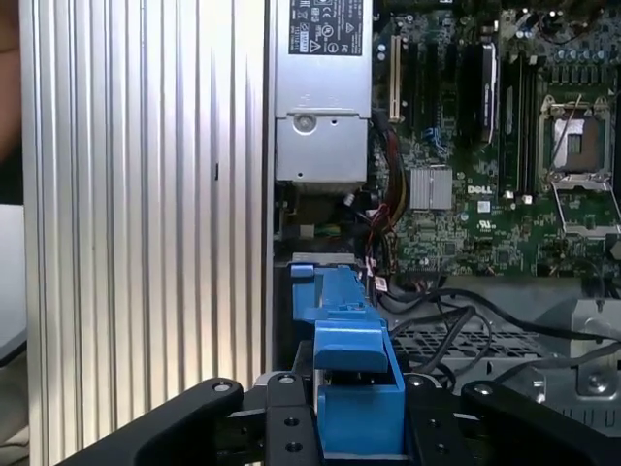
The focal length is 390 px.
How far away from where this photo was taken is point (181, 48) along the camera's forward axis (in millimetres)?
421

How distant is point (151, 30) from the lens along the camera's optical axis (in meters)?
0.42

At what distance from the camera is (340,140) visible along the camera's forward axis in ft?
0.86

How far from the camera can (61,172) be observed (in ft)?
1.38

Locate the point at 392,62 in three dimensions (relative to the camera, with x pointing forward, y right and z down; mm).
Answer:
(392, 85, -180)

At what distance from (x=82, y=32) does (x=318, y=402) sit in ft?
1.61

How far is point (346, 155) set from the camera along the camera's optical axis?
264 mm

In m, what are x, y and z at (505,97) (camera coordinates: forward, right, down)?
(0.393, 0.201, -0.145)

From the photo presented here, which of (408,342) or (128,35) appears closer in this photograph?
(408,342)

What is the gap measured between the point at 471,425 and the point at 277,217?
8.27 inches

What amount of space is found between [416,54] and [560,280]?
292mm

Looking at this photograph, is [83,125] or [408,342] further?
[83,125]

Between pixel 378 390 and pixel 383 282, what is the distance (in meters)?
0.27

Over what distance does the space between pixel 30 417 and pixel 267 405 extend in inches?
18.89

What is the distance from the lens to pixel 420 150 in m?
0.41

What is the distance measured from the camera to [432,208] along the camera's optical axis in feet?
1.33

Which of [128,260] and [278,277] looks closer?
[278,277]

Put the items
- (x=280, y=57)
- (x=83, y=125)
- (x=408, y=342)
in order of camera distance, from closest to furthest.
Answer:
(x=280, y=57) → (x=408, y=342) → (x=83, y=125)

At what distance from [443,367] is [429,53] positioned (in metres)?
0.31

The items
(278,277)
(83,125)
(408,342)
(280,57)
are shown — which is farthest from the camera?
(83,125)

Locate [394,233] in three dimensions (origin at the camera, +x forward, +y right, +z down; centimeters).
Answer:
(40.7, 9.0, -0.5)

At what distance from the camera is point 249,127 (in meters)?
0.43

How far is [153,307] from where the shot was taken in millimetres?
426
